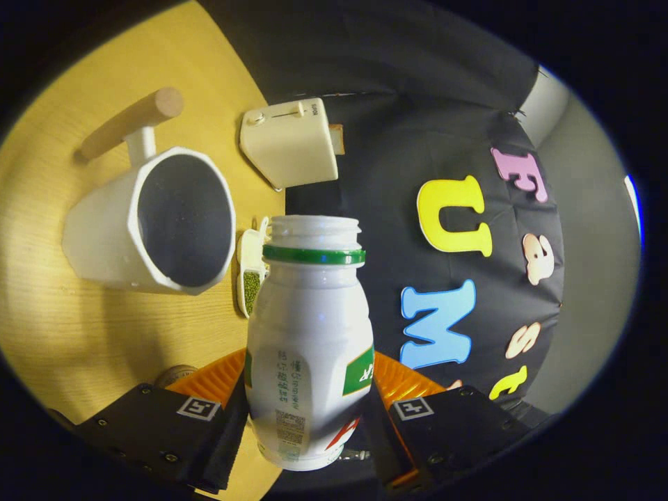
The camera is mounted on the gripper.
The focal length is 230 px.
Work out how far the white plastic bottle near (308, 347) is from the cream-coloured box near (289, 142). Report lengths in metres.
Just about 0.336 meters.
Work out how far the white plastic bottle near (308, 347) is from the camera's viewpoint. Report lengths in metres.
0.072 meters.
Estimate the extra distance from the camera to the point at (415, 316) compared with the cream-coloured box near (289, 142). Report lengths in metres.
About 0.317 meters further away.
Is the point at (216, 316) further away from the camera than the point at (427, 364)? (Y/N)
N.
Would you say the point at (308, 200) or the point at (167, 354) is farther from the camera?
The point at (308, 200).
